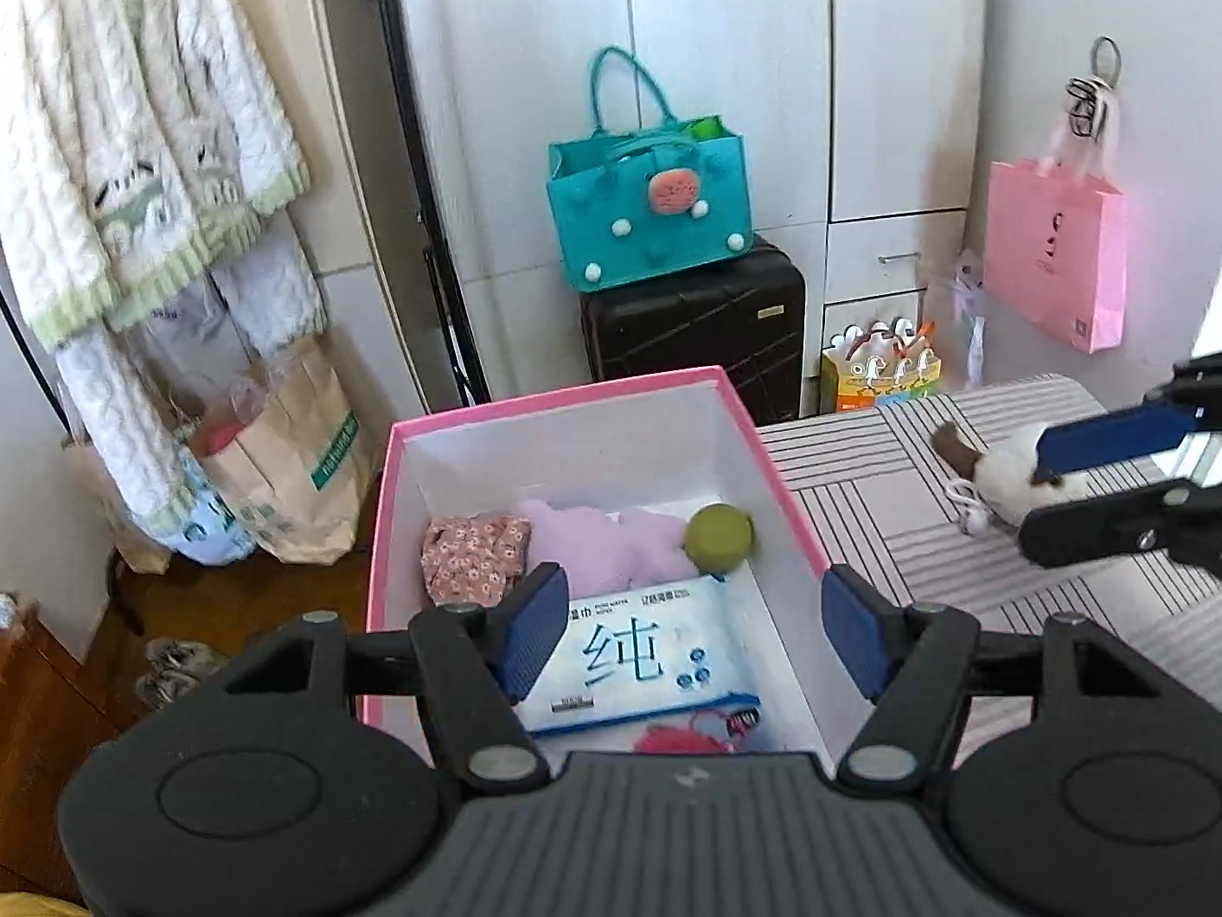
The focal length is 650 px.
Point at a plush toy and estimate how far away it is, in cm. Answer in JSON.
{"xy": [605, 554], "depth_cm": 37.2}
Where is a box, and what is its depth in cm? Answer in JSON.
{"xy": [658, 441], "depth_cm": 41.2}
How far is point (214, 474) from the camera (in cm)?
86.8
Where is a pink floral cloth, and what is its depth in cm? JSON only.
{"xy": [470, 558], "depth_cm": 33.0}
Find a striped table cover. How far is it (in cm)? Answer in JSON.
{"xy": [869, 480], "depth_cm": 46.5}
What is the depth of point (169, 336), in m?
1.02
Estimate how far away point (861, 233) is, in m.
1.24
